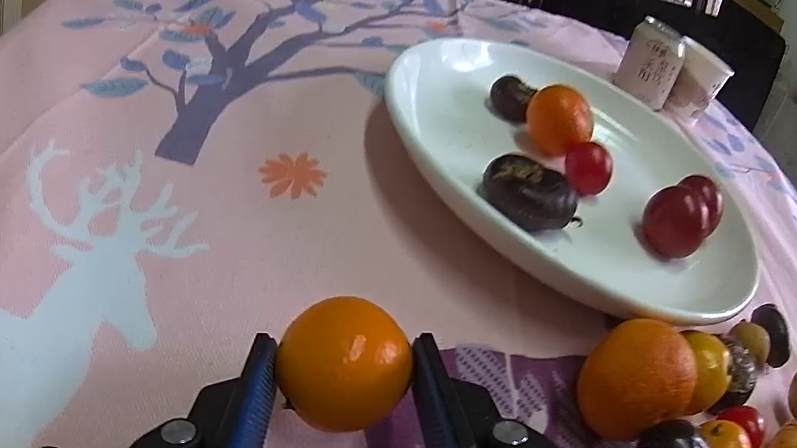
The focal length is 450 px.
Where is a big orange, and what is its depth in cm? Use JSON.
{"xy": [342, 357], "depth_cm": 10.3}
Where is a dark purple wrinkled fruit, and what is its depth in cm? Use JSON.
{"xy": [526, 191], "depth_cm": 19.1}
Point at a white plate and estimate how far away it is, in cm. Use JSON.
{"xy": [437, 84], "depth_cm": 27.0}
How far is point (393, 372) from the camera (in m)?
0.105
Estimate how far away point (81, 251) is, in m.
0.161
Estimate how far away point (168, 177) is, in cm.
20.2
